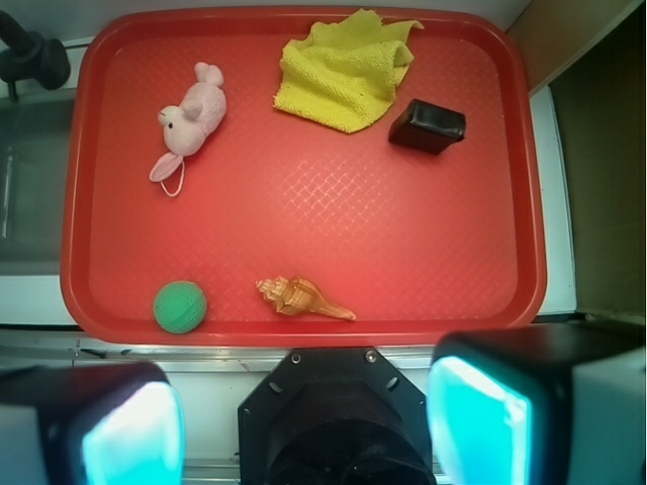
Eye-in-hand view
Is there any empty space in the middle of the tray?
Yes, there is.
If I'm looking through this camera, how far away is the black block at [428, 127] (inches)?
10.3 inches
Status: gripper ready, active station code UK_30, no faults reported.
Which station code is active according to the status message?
The active station code is UK_30.
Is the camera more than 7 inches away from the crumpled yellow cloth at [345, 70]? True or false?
true
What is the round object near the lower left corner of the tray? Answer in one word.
Ball
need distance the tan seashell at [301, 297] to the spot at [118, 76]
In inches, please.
10.7 inches
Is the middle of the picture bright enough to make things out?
Yes, the middle of the picture is well lit and easy to make out.
